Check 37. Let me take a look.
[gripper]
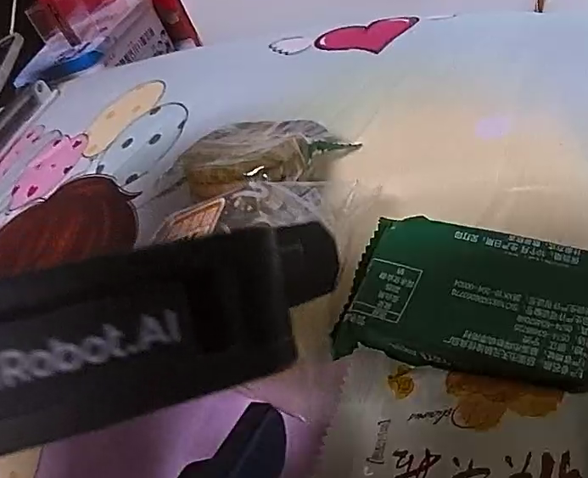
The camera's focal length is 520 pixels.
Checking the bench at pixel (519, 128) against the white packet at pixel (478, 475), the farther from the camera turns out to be the bench.
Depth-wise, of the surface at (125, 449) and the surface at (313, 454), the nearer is the surface at (313, 454).
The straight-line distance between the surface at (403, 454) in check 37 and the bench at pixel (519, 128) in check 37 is fourteen centimetres.
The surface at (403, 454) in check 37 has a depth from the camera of twelve centimetres.
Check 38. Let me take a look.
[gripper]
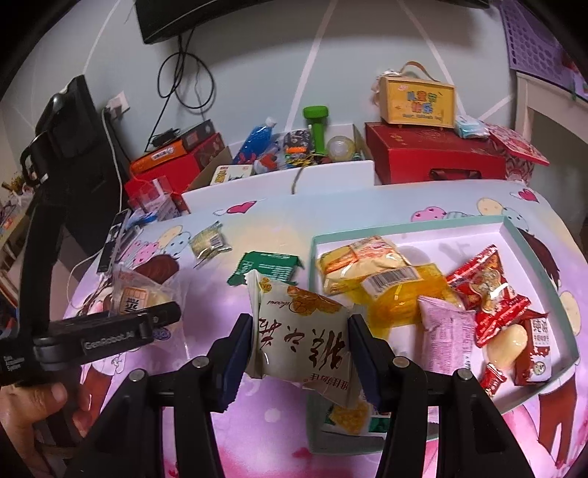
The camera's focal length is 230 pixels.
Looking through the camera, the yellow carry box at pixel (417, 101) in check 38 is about forty-one centimetres away.
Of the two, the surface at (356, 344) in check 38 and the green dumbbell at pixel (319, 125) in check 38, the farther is the green dumbbell at pixel (319, 125) in check 38.
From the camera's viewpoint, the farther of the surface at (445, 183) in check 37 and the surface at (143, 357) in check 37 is the surface at (445, 183) in check 37.
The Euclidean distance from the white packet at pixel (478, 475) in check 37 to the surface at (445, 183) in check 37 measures eleven centimetres.
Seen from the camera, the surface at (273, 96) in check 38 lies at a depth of fifty-four centimetres.
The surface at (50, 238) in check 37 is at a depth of twenty-seven centimetres.
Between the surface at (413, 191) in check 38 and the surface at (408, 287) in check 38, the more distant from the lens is the surface at (413, 191) in check 38.
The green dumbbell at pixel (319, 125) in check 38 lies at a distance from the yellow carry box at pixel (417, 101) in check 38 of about twenty-eight centimetres.
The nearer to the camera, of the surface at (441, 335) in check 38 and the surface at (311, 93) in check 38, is the surface at (441, 335) in check 38.
